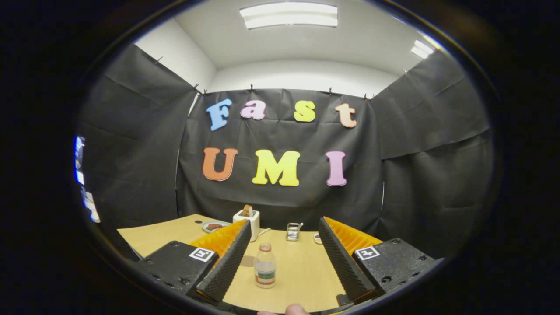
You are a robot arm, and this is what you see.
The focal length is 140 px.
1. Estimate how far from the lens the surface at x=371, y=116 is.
113.3 centimetres.
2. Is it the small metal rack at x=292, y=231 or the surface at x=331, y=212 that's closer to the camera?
The small metal rack at x=292, y=231.
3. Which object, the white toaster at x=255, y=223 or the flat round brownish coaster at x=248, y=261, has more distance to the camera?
The white toaster.
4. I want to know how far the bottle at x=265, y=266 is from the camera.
29.1 centimetres.
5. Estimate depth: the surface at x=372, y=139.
107.0 centimetres.
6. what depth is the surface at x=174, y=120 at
102.7 centimetres.
